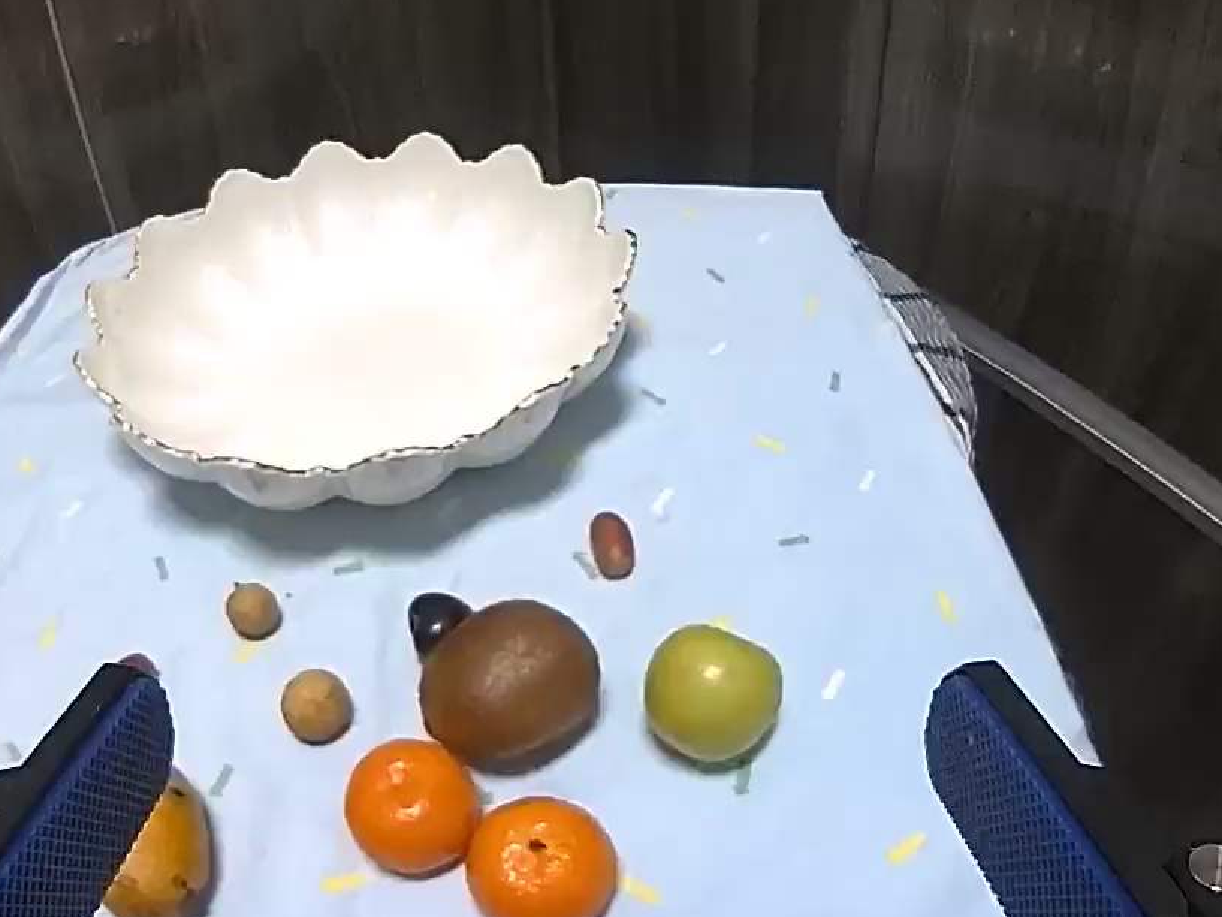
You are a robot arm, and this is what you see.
Which image direction, right or left, takes a centred tool toward the white scalloped bowl at pixel (355, 325)? Left
If a cloth is pulled across the picture starting from the right edge, which gets covered first: the kiwi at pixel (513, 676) or the green apple? The green apple
Reading the objects left to right like words in a sentence, does the kiwi come after or before the green apple? Before
